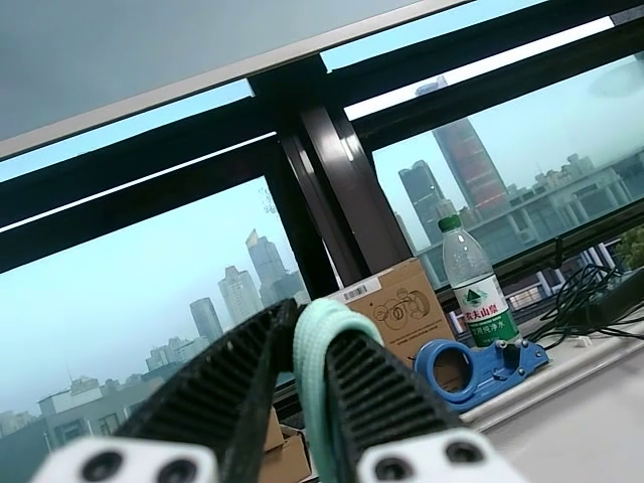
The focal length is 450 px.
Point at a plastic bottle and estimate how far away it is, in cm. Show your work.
Location: (488, 319)
Opposite edges: (446, 216), (496, 338)
Apparent size = √((496 - 446)² + (338 - 216)²) = 132 px
Physical size ≈ 13.1 cm
Distance from the camera = focal length × physical size / apparent size = 450 × 13.1 / 132 = 44.7 cm
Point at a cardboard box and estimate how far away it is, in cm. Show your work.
Location: (396, 297)
Opposite edges: (373, 276), (412, 361)
Apparent size = √((412 - 373)² + (361 - 276)²) = 94 px
Physical size ≈ 8.7 cm
Distance from the camera = focal length × physical size / apparent size = 450 × 8.7 / 94 = 41.6 cm
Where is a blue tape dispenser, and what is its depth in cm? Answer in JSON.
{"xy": [493, 369], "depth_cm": 41.3}
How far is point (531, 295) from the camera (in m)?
0.62
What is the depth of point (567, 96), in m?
0.73
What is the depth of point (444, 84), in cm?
68.5
